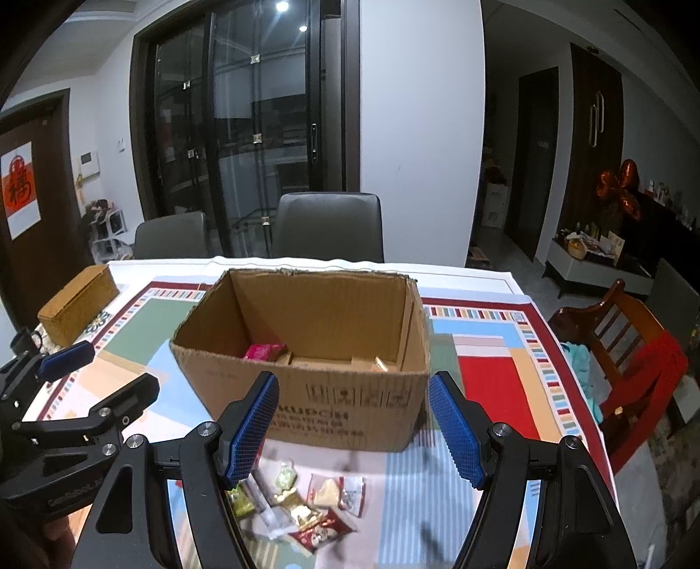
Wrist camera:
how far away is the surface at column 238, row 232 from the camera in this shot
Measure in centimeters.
approximately 162.5 cm

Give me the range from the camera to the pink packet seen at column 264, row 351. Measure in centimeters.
approximately 34.7 cm

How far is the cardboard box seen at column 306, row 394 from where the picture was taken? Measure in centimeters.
approximately 20.8 cm

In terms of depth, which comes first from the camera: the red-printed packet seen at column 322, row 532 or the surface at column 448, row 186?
the red-printed packet seen at column 322, row 532

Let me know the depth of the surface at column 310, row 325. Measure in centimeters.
approximately 35.4 cm

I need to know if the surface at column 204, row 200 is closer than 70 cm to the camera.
no

